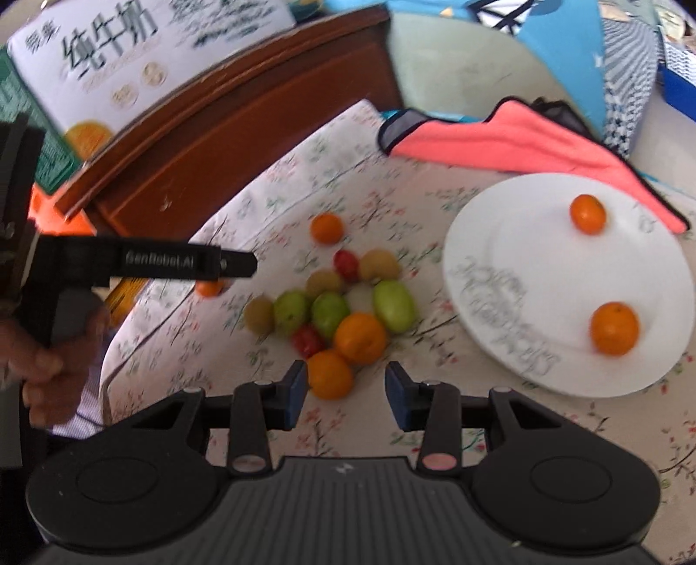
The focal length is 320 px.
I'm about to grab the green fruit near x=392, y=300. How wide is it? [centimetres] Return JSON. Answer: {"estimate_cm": 2.6}
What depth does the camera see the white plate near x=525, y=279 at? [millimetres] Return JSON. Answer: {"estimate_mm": 197}
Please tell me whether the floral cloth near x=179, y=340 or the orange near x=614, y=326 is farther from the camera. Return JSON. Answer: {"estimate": "floral cloth"}
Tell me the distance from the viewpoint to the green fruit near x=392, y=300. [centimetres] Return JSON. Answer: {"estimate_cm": 20.2}
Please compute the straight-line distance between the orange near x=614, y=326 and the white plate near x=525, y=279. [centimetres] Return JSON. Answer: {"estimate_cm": 7.6}
